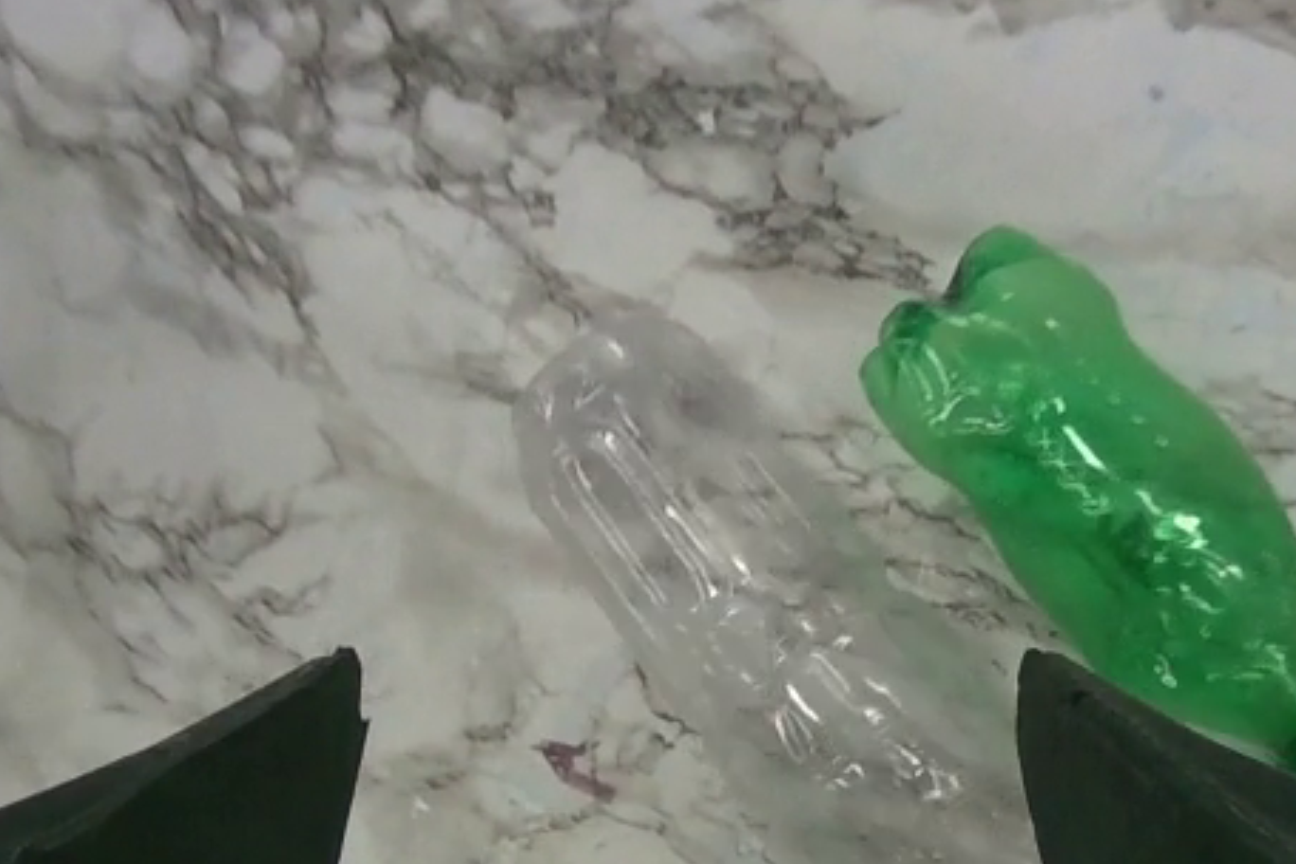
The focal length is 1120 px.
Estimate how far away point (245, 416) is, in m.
0.370
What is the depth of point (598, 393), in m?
0.336
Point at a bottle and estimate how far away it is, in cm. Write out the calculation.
Location: (1121, 498)
Opposite edges: (1067, 635), (1259, 470)
Span in pixels = sqrt((1259 - 1067)**2 + (635 - 470)**2) = 253 px
Physical span ~ 5.8 cm
Distance from the camera = focal length * physical span / span in pixels = 1120 * 5.8 / 253 = 25.7 cm
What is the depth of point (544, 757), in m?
0.325
